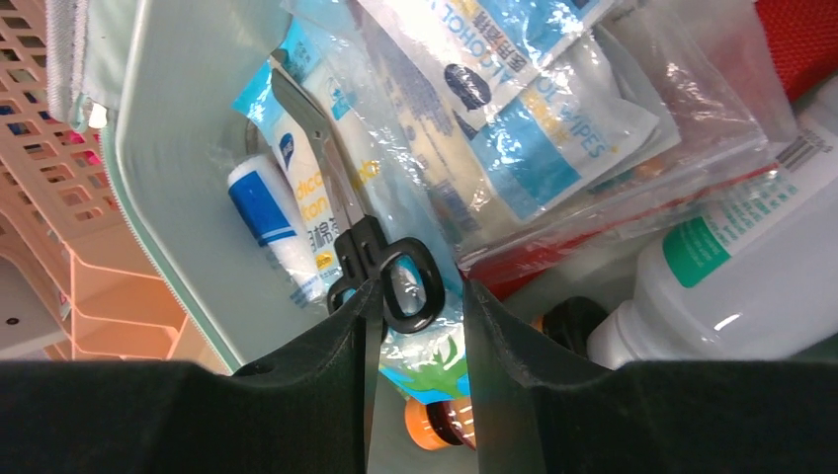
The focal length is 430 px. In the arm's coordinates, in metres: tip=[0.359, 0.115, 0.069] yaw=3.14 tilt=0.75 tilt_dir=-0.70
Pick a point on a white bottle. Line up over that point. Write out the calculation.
White bottle: pixel (751, 267)
Spot straight below the gripper: (422, 287)
Error right in the picture: about 0.087 m
Error up in the picture: about 0.030 m
Picture right, in the arm's axes = (cos(yaw), sin(yaw)) = (cos(3.14), sin(3.14)) = (-1.000, 0.002)
Picture up, in the arm's axes = (-sin(yaw), cos(yaw)) = (-0.002, -1.000)
Move = error right * picture right + error up * picture up = 0.087 * (-1.000, 0.002) + 0.030 * (-0.002, -1.000) = (-0.087, -0.030) m
New position = tip + move = (0.359, 0.115) + (-0.087, -0.030) = (0.272, 0.085) m
Distance to move = sqrt((-0.087)^2 + (-0.030)^2) = 0.092 m
Lined up already (within 0.02 m)? 0.092 >= 0.02, so no
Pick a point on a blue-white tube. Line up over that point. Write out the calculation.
Blue-white tube: pixel (272, 222)
Spot straight below the gripper: (422, 287)
Error right in the picture: about -0.108 m
Error up in the picture: about -0.006 m, after correcting for the viewing angle (in raw pixels, the point is above the landing spot)
Picture right, in the arm's axes = (cos(yaw), sin(yaw)) = (cos(3.14), sin(3.14)) = (-1.000, 0.002)
Picture up, in the arm's axes = (-sin(yaw), cos(yaw)) = (-0.002, -1.000)
Move = error right * picture right + error up * picture up = -0.108 * (-1.000, 0.002) + (-0.006) * (-0.002, -1.000) = (0.108, 0.006) m
New position = tip + move = (0.359, 0.115) + (0.108, 0.006) = (0.467, 0.121) m
Distance to move = sqrt(0.108^2 + 0.006^2) = 0.108 m
Lined up already (within 0.02 m)? 0.108 >= 0.02, so no
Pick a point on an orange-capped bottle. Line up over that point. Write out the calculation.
Orange-capped bottle: pixel (435, 420)
Spot straight below the gripper: (422, 287)
Error right in the picture: about 0.001 m
Error up in the picture: about -0.070 m
Picture right, in the arm's axes = (cos(yaw), sin(yaw)) = (cos(3.14), sin(3.14)) = (-1.000, 0.002)
Picture up, in the arm's axes = (-sin(yaw), cos(yaw)) = (-0.002, -1.000)
Move = error right * picture right + error up * picture up = 0.001 * (-1.000, 0.002) + (-0.070) * (-0.002, -1.000) = (-0.001, 0.070) m
New position = tip + move = (0.359, 0.115) + (-0.001, 0.070) = (0.358, 0.185) m
Distance to move = sqrt((-0.001)^2 + 0.070^2) = 0.070 m
Lined up already (within 0.02 m)? 0.070 >= 0.02, so no
